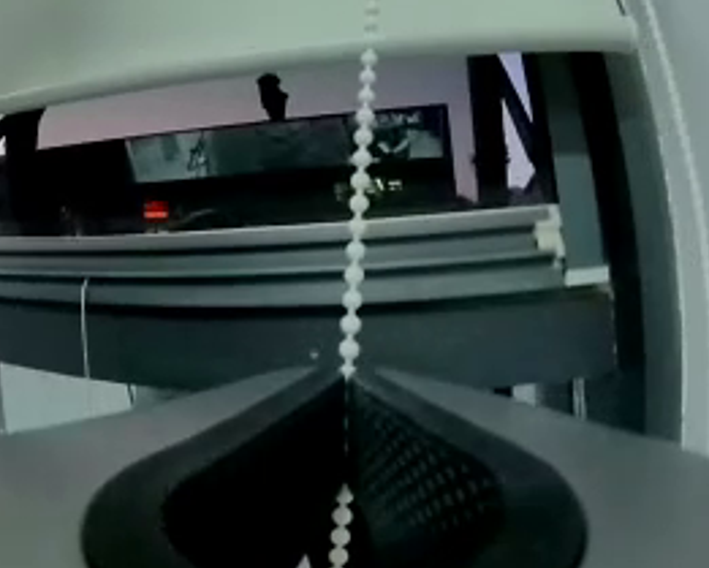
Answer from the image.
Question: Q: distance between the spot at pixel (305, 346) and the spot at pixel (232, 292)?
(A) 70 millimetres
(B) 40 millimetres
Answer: A

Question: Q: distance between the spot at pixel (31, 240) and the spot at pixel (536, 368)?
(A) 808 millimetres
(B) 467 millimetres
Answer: B

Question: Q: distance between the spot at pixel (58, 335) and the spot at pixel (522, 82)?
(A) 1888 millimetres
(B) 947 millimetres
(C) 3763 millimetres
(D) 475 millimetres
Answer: D

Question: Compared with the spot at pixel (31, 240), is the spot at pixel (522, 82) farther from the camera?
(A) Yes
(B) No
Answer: B

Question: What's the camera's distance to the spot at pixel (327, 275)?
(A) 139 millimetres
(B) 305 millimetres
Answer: B

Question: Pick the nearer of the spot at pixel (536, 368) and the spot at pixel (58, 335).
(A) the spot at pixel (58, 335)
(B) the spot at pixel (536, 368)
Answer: B

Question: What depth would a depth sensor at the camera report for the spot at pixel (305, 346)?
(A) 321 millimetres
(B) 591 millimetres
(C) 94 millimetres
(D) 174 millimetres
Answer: A

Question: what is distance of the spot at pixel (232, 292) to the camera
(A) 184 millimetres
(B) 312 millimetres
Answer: B

